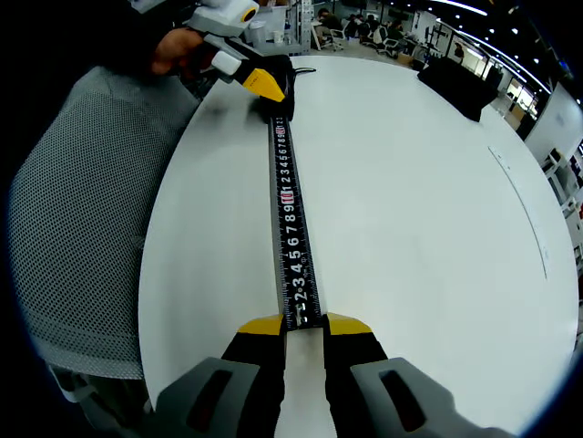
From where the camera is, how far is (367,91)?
291 mm

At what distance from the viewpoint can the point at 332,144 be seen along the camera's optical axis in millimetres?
209

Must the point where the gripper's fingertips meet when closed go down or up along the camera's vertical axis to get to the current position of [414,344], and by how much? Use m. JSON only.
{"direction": "down", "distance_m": 0.033}

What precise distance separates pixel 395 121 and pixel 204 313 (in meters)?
0.337

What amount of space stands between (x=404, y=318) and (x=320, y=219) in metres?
0.109

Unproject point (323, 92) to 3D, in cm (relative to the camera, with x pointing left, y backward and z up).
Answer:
(-4.4, -28.1, 23.1)

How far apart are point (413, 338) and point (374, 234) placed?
0.313 feet

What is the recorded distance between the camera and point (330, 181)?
0.183 meters

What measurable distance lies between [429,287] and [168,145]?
1.214 feet

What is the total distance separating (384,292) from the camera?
13.3 cm

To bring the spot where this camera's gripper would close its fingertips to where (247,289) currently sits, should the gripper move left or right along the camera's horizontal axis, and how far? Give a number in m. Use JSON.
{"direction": "left", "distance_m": 0.043}

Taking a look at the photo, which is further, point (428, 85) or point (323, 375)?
point (428, 85)

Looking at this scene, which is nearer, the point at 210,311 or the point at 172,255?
the point at 210,311

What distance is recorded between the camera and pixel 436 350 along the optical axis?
10.4 centimetres

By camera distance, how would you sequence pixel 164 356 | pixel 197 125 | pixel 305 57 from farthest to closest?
1. pixel 305 57
2. pixel 197 125
3. pixel 164 356

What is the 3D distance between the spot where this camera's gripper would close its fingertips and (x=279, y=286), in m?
0.026

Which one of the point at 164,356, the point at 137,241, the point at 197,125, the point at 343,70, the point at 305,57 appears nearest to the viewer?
the point at 164,356

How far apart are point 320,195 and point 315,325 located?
0.364 feet

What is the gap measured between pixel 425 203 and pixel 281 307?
0.172 meters

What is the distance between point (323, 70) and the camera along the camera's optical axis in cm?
34.8

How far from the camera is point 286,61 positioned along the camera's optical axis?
18.0 centimetres

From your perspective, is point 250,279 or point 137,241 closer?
point 250,279

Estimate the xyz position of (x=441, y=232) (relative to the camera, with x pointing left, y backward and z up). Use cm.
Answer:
(-14.2, -15.5, -0.8)

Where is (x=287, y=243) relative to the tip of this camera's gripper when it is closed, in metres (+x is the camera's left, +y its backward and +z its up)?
(0.012, -0.014, 0.048)

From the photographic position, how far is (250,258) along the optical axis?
148 millimetres

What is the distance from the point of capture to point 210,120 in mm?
249

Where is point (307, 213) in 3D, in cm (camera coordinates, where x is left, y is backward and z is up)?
(-0.7, -16.6, 1.0)
